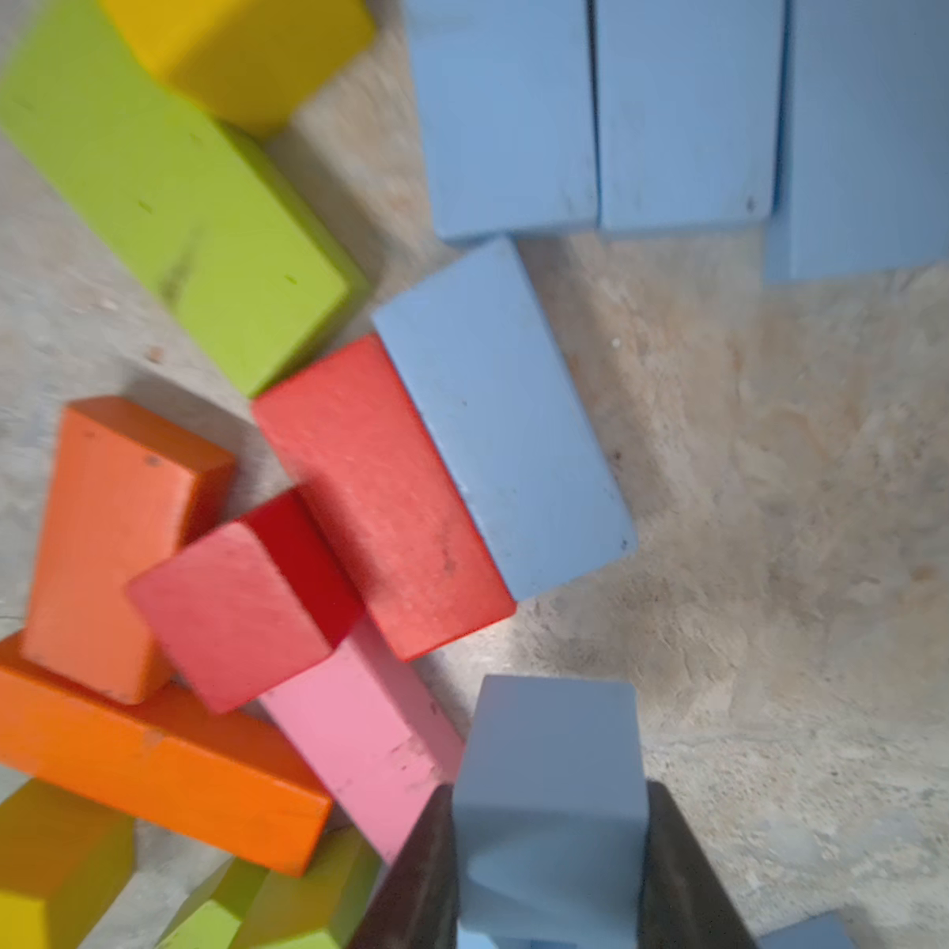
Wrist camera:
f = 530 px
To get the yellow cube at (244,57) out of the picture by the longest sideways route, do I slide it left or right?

Right

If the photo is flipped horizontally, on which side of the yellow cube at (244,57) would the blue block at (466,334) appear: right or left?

Left

